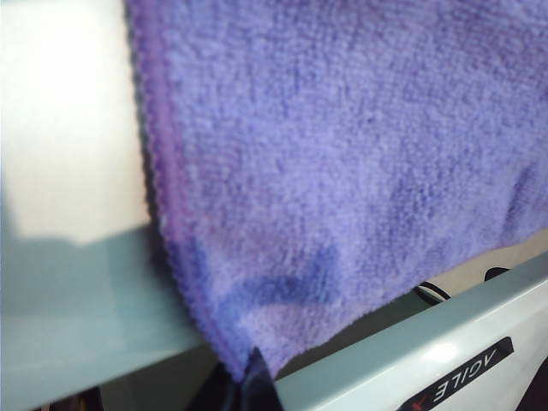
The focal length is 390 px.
deeper object, point 51,243 vs the cloth at 342,171: The cloth at 342,171
direct distance point 255,134–the cloth at 342,171: 27mm
further back: point 32,236 or point 203,335: Point 203,335
